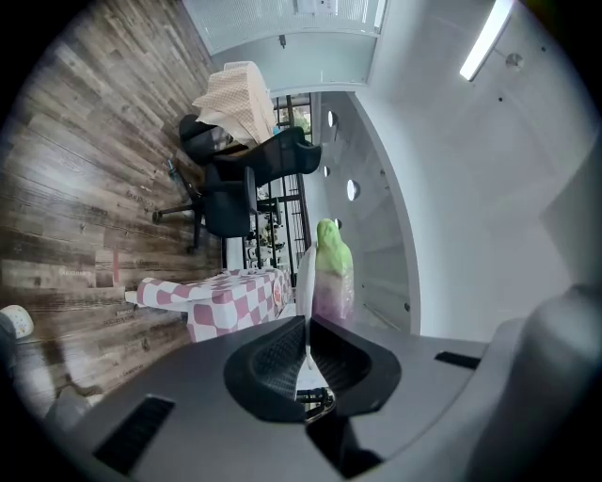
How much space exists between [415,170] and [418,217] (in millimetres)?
695

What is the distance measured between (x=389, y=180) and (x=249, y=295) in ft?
6.66

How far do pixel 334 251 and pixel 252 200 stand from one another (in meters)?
0.66

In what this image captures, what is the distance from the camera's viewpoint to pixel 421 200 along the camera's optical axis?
1429 mm

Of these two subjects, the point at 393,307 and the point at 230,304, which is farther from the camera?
the point at 393,307

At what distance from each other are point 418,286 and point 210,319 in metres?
1.87

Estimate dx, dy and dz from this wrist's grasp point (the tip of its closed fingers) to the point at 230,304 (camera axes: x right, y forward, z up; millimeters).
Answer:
(-212, 253, -124)

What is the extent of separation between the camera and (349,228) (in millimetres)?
5677

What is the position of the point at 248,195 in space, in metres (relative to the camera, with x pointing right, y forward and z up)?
(-0.253, 0.630, 0.224)

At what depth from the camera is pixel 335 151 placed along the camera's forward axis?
4848 millimetres

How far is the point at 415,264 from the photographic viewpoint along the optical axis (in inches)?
53.18

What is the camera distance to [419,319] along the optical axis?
4.102 feet

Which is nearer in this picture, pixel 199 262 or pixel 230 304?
pixel 230 304

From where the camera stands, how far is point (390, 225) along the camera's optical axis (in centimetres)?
325.5

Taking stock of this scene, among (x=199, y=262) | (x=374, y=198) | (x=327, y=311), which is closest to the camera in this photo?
(x=327, y=311)

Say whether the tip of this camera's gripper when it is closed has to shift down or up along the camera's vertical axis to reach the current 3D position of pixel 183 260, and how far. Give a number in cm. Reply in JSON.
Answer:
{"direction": "down", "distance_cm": 8.4}

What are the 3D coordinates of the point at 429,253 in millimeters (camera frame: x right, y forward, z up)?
(1484, 1330, -130)

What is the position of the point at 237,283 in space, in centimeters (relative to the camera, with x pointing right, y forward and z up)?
(-24.1, 49.1, -15.4)

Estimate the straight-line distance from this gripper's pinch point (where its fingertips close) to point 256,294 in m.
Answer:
0.50

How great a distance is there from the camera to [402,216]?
4.942 ft

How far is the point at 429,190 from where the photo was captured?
144.1cm

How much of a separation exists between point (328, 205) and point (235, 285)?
6074 millimetres

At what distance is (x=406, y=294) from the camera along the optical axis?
2750mm

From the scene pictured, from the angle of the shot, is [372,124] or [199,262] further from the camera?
[372,124]

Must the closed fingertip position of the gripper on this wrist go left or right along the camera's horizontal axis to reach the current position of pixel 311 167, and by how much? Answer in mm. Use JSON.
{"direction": "right", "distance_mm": 66}

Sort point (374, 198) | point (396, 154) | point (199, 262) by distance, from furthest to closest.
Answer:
point (374, 198) → point (396, 154) → point (199, 262)

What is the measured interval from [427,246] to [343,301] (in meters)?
1.89
